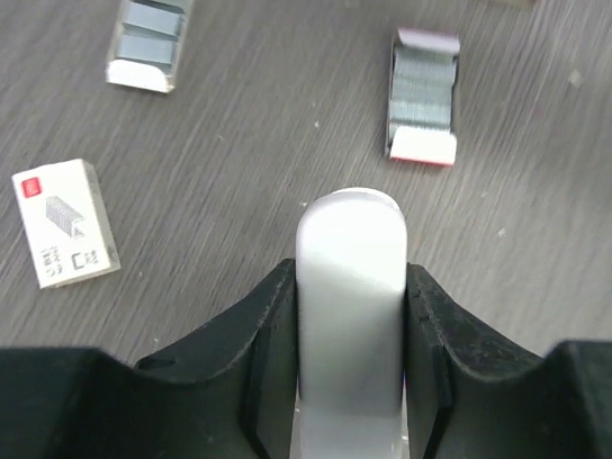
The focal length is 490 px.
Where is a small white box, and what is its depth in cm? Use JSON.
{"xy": [68, 230], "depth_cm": 22.0}
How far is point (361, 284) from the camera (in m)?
0.119
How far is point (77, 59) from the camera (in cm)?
24.9
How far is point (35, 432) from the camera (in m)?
0.031
